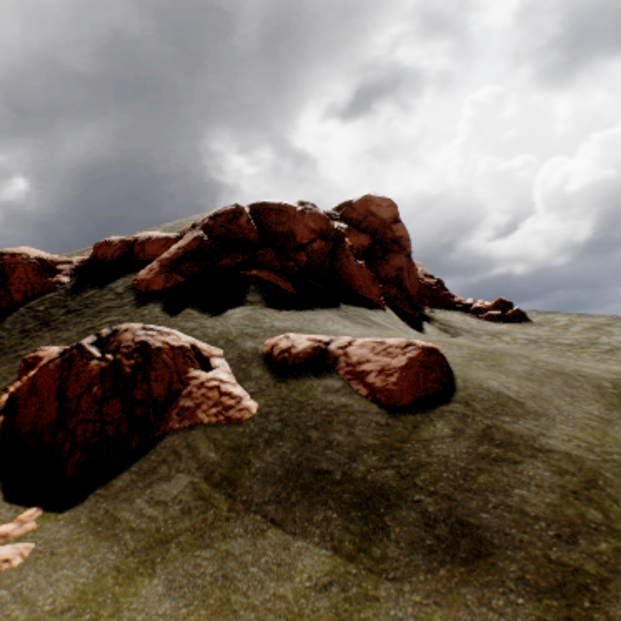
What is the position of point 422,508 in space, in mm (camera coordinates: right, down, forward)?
(1950, 3628, 10580)

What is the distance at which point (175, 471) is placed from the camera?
12.0 meters

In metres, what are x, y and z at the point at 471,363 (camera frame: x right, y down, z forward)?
(4.53, 1.50, 16.60)

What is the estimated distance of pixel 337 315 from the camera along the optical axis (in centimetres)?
2070

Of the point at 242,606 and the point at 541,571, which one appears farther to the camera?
the point at 541,571

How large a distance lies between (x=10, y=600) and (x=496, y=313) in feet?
102

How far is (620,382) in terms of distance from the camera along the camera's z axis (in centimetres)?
1728

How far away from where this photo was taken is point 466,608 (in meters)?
8.91

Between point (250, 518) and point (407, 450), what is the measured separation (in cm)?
363

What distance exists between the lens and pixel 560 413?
14.1m

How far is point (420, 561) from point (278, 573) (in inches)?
94.0

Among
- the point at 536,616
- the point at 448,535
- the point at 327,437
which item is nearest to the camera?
the point at 536,616

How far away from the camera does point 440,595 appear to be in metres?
9.14

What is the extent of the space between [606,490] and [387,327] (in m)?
11.5

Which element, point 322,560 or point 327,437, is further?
point 327,437

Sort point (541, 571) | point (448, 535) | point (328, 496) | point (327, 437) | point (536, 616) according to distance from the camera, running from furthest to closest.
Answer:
point (327, 437)
point (328, 496)
point (448, 535)
point (541, 571)
point (536, 616)

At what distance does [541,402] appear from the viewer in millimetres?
14439

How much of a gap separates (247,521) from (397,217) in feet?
88.1

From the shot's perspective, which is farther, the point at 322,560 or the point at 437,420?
the point at 437,420

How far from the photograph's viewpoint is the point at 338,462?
1184 centimetres

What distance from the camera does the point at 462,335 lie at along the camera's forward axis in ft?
95.7

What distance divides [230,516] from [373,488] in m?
2.89

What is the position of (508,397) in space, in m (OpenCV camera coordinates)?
(4.68, 2.06, 14.12)
